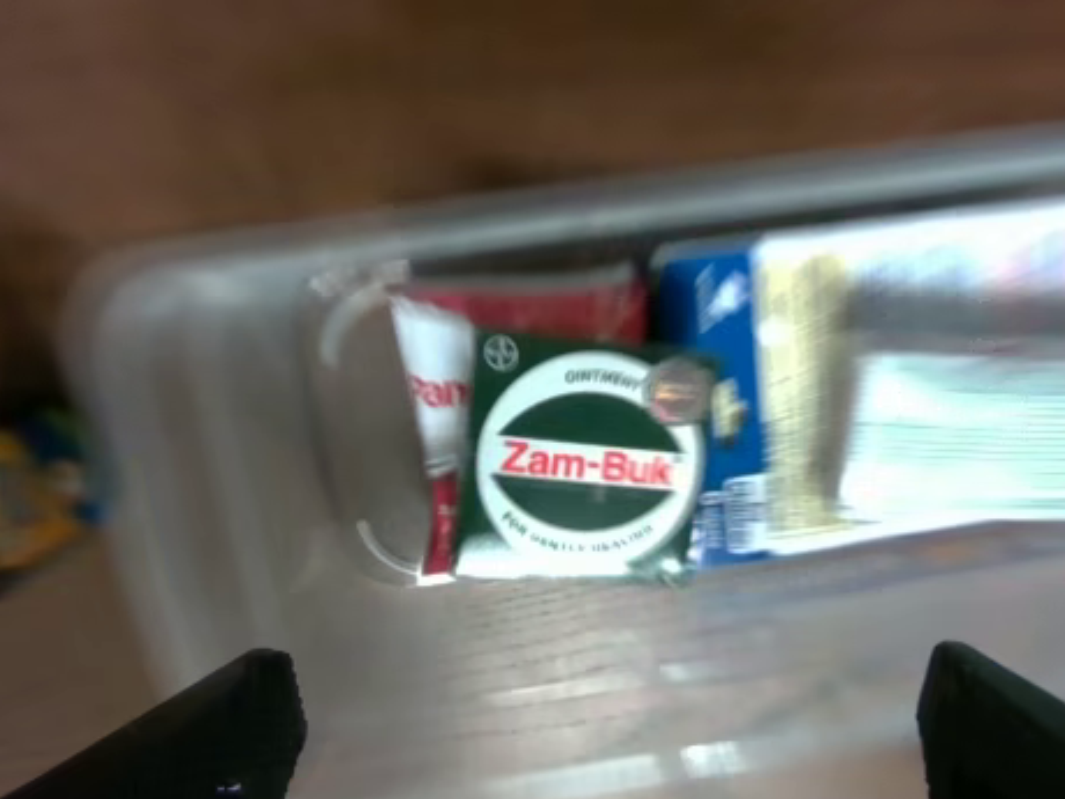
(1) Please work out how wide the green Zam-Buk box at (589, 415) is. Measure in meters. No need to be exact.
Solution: 0.06 meters.
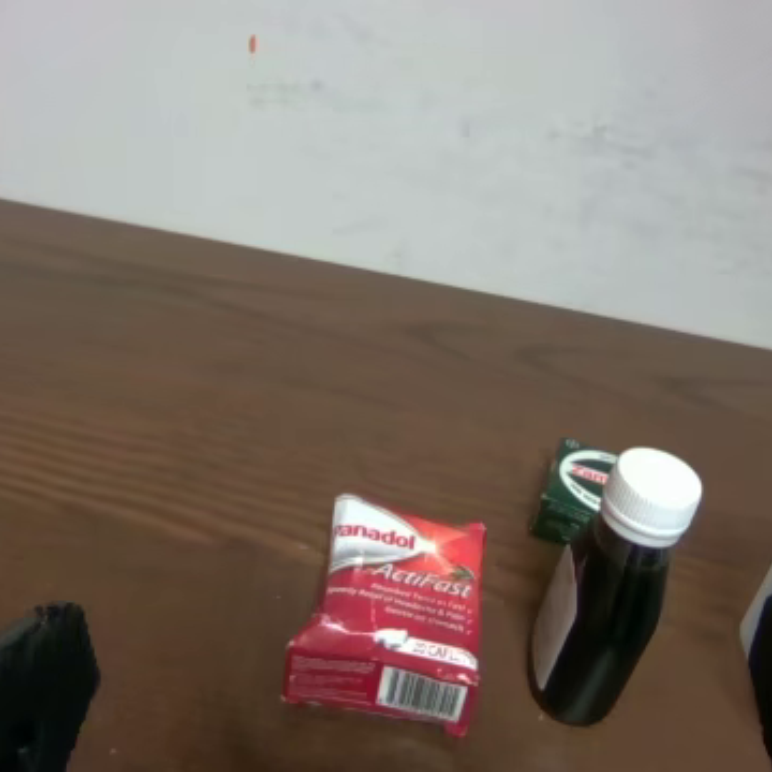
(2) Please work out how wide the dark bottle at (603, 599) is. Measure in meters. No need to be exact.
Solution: 0.04 meters.
